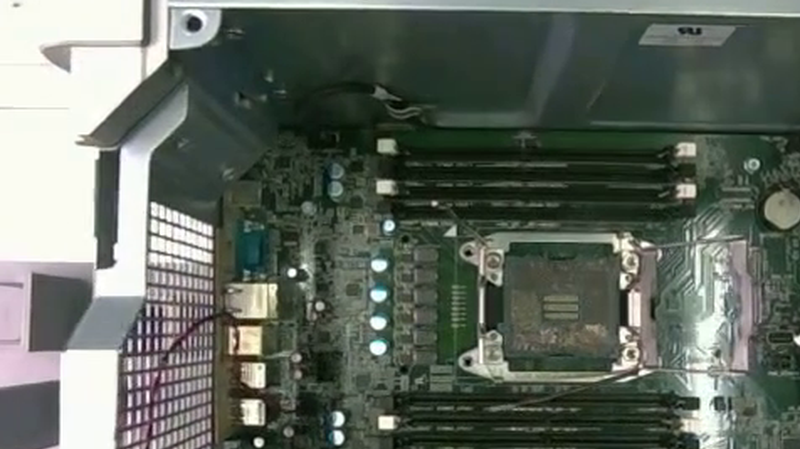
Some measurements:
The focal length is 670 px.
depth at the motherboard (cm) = 34
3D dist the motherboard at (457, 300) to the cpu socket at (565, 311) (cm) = 6
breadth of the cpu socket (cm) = 9
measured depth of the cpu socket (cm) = 34
